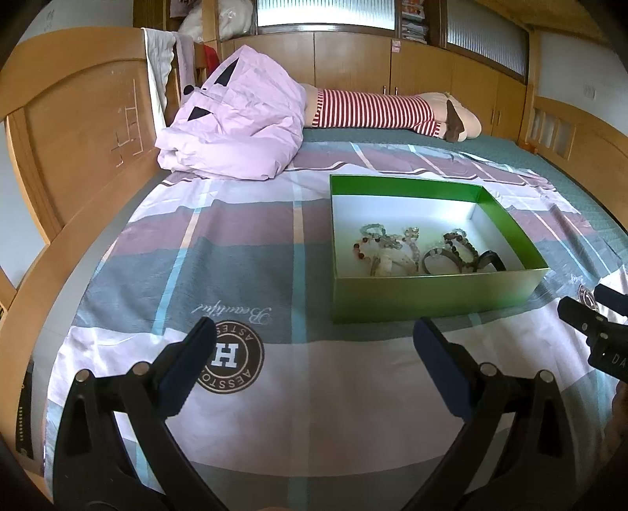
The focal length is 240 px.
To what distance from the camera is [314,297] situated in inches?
10.55

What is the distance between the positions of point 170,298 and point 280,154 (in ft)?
1.237

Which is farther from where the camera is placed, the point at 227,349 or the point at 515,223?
the point at 515,223

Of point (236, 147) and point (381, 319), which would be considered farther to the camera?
point (236, 147)

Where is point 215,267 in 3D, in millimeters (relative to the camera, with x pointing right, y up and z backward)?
(-130, -23, -303)

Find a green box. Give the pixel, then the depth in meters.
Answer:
(432, 297), 0.212 meters

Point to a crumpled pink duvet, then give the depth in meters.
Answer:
[236,118], 0.497 meters

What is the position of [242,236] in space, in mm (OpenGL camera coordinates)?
(-107, 20, -354)

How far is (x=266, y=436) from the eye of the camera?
153mm

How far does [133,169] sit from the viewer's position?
1.416ft

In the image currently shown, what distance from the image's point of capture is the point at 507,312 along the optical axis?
0.749 feet

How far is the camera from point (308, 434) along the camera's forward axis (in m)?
0.156

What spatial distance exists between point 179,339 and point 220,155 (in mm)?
371

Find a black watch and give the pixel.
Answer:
[492, 259]

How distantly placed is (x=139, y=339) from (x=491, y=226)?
1.719 feet

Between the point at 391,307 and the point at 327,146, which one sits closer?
the point at 391,307

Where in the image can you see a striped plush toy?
(377, 108)

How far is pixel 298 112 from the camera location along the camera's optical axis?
64.5 centimetres

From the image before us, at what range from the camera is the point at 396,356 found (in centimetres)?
20.8

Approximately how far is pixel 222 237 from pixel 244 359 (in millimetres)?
201

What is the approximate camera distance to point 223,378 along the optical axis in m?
0.193
